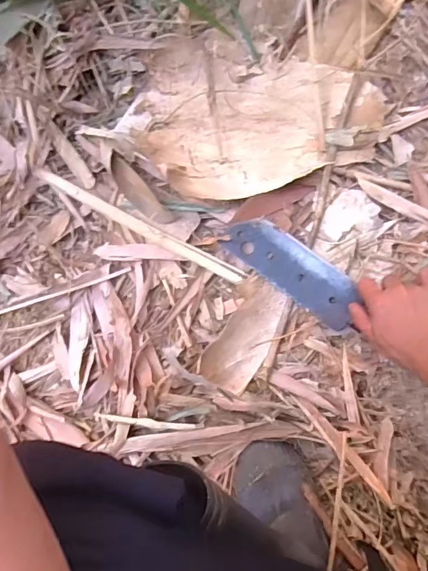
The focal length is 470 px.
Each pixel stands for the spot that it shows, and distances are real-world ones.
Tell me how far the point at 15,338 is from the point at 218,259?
0.357m

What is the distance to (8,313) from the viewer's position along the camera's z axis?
0.759 m

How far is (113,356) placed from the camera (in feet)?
2.259

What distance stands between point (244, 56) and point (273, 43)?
48 mm

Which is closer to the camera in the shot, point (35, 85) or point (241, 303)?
point (241, 303)

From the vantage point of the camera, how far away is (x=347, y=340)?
0.636m

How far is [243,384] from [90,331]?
0.254 metres

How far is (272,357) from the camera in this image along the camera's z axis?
0.646 metres

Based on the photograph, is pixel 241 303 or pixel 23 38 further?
pixel 23 38

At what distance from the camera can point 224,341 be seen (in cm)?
64.8

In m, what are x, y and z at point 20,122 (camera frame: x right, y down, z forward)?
(-0.318, -0.268, 0.779)

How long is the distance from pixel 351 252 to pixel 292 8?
405mm

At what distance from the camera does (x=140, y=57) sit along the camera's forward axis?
2.462 feet

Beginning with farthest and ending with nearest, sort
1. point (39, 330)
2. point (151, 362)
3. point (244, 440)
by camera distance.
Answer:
1. point (39, 330)
2. point (151, 362)
3. point (244, 440)

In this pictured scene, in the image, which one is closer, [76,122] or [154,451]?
[154,451]

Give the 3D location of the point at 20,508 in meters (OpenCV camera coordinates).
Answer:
(-0.095, 0.110, 0.229)

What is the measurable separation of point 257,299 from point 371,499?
11.46 inches

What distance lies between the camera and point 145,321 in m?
0.703

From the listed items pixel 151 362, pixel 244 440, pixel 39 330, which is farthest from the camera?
pixel 39 330

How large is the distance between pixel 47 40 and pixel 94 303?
42.4 centimetres

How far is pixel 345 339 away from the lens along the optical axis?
0.636 metres

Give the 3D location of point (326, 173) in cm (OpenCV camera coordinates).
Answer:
(15.9, -15.7, 66.4)

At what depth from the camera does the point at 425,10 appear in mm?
695
